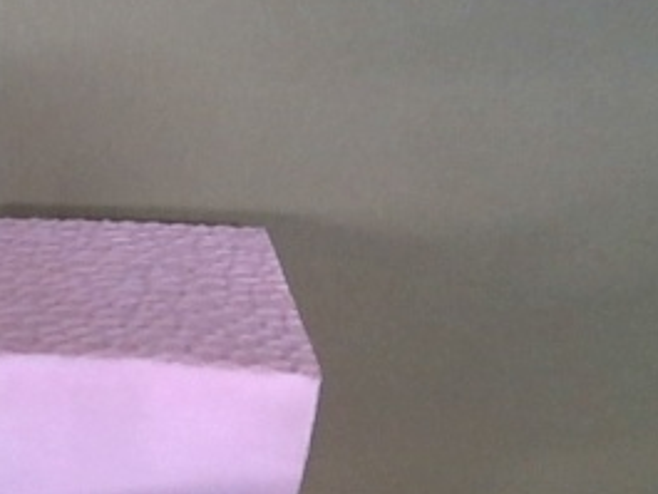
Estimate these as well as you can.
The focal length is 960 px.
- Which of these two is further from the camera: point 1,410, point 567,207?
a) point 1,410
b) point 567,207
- b
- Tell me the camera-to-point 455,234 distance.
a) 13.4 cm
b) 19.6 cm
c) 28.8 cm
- b
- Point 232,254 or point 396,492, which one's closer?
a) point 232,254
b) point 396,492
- a
